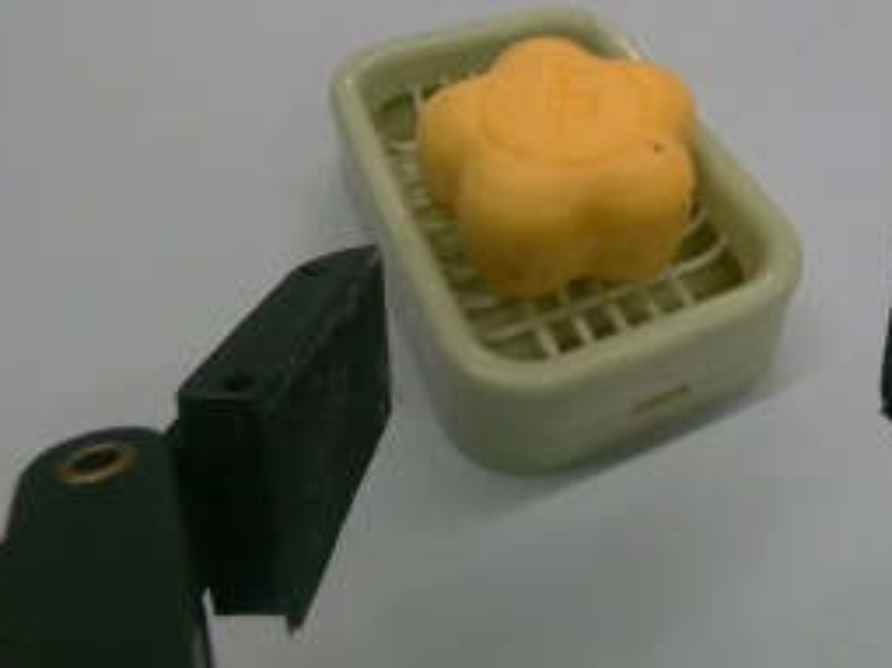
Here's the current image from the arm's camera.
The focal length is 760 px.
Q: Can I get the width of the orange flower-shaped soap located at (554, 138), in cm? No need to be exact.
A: That'd be about 6 cm.
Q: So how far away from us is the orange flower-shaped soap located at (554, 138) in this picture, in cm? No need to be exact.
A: That's 16 cm.
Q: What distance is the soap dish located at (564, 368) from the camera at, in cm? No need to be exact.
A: 15 cm or so.
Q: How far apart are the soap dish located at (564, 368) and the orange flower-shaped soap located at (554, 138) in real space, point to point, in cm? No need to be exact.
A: Looks like 5 cm.
